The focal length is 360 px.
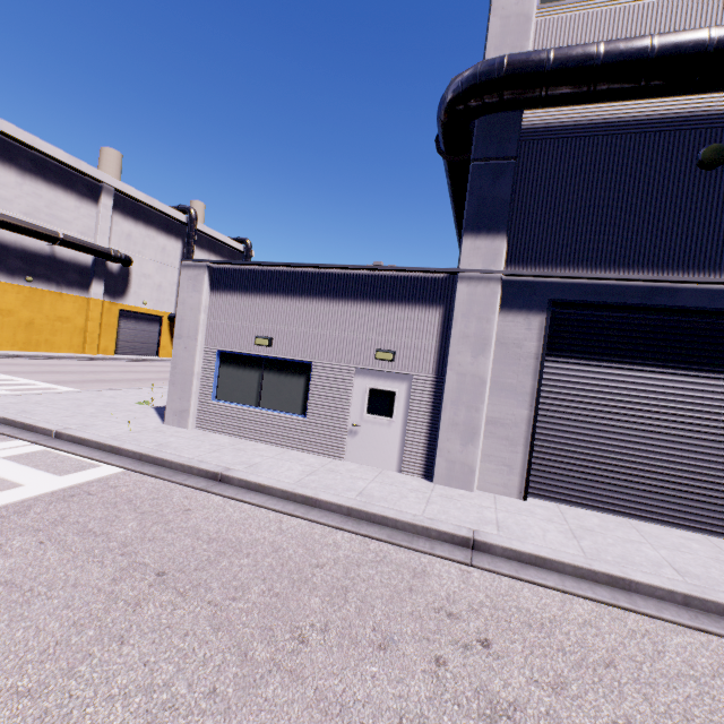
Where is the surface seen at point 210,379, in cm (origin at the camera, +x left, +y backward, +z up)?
(442, -1060, -51)

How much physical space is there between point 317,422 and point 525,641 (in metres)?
6.40

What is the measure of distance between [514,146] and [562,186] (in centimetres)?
137

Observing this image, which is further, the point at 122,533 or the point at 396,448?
the point at 396,448

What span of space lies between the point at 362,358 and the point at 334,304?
160 centimetres

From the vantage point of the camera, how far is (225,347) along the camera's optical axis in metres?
10.5

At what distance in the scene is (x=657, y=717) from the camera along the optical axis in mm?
3346

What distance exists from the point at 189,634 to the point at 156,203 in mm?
41814

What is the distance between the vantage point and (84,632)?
353cm

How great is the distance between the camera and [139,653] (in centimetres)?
338

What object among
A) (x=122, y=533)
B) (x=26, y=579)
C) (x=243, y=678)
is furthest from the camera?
(x=122, y=533)

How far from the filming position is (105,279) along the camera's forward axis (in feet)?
109

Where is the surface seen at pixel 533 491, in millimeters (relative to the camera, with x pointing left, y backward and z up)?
(-3861, -8156, -2918)

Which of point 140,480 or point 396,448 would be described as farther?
point 396,448

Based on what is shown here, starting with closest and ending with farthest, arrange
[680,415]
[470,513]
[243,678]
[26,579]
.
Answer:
[243,678], [26,579], [470,513], [680,415]

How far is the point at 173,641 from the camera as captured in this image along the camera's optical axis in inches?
140

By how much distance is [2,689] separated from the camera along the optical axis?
2.91 meters

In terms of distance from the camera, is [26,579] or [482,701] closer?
[482,701]

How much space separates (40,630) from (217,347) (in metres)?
7.74

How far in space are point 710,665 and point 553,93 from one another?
30.3ft

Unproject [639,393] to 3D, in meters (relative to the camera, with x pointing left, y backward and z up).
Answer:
(-5.81, -7.57, -0.65)

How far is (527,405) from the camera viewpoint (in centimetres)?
796

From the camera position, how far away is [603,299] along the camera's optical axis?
24.8 ft
